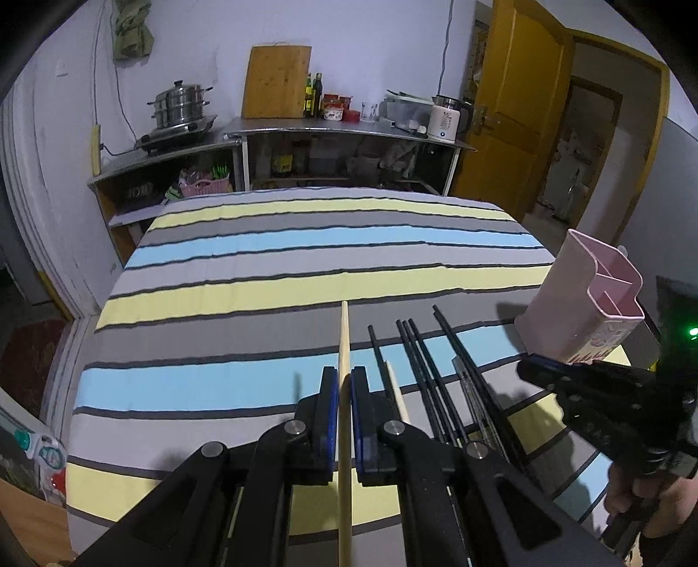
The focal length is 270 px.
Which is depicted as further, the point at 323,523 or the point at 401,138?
the point at 401,138

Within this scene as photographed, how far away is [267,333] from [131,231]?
1.332 metres

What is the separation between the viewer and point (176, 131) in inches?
29.54

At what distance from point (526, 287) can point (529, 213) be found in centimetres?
322.1

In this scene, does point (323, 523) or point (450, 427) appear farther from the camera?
point (450, 427)

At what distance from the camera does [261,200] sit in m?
0.433

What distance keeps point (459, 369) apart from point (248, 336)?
0.203m

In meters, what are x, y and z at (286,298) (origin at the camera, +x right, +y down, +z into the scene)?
(-0.062, -0.007, 0.278)

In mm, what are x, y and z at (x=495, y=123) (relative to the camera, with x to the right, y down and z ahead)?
(841, -1020, 1069)

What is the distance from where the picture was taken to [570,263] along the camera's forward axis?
0.646ft

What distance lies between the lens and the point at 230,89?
0.962m

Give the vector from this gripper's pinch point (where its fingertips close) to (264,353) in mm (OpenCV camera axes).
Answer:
(-72, 8, 99)

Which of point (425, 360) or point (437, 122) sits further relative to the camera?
point (437, 122)

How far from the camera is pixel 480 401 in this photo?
0.700ft

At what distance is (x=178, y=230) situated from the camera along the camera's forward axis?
0.351 meters

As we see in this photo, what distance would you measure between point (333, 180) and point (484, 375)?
54.67 inches

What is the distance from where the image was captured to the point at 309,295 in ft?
0.930

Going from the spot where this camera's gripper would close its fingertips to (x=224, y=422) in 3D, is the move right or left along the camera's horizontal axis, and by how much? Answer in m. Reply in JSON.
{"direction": "left", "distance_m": 0.094}

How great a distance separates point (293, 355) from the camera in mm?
231

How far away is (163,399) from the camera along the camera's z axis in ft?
0.592

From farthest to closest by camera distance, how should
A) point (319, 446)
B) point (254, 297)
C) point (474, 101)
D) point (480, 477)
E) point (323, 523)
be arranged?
point (474, 101)
point (254, 297)
point (323, 523)
point (319, 446)
point (480, 477)

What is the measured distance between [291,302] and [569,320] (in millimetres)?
291

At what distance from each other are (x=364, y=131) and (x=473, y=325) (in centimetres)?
102.6

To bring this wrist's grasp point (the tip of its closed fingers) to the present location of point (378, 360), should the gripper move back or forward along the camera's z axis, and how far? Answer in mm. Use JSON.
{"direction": "forward", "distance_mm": 107}

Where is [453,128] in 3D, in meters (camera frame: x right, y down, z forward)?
(0.511, -0.842, 1.000)

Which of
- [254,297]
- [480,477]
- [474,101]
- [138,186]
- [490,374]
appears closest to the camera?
[480,477]

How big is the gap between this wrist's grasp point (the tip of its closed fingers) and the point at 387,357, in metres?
0.118
